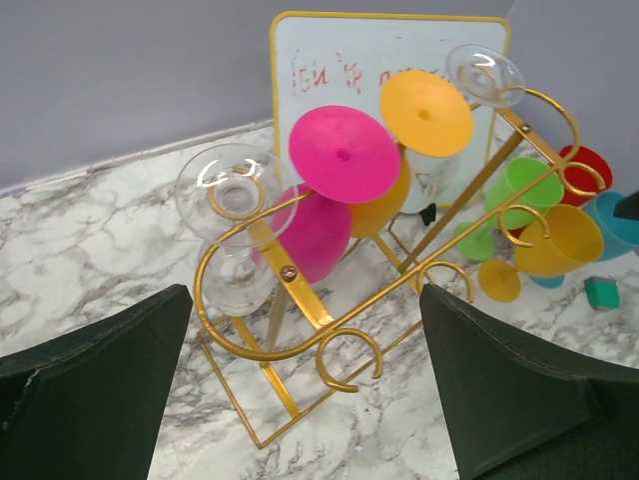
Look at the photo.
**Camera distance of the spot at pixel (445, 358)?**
It's about 121 mm away.

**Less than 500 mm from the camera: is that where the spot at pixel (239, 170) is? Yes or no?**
yes

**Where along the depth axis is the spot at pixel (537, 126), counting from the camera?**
836 mm or so.

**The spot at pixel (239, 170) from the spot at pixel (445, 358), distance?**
I get 163 mm.

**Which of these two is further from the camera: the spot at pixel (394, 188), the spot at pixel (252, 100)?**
The spot at pixel (252, 100) is more distant.

